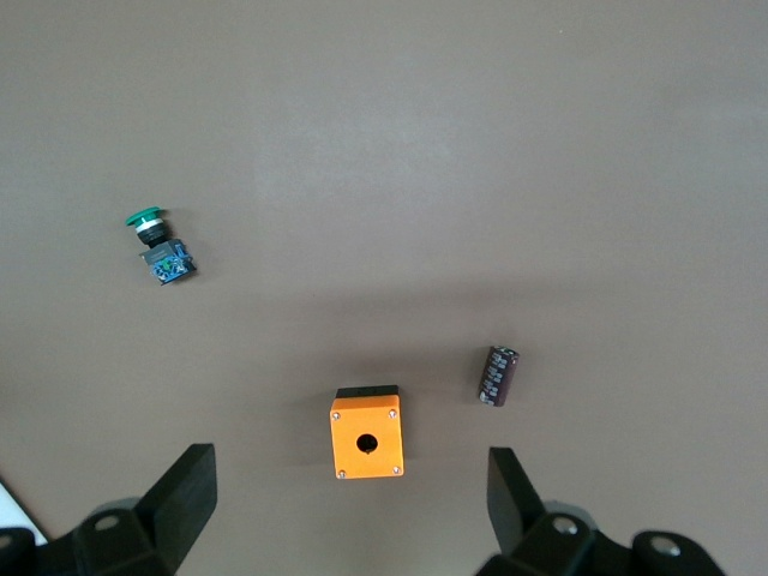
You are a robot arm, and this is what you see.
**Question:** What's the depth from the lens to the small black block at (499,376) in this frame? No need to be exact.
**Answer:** 20 inches.

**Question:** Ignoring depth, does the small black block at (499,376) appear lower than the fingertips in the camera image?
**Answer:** No.

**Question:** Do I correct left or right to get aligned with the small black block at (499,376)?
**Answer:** Right.

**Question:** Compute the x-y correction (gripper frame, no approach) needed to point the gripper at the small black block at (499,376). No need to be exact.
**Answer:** Right by 5 inches, down by 3 inches.

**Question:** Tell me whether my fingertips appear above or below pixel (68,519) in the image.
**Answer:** Above.

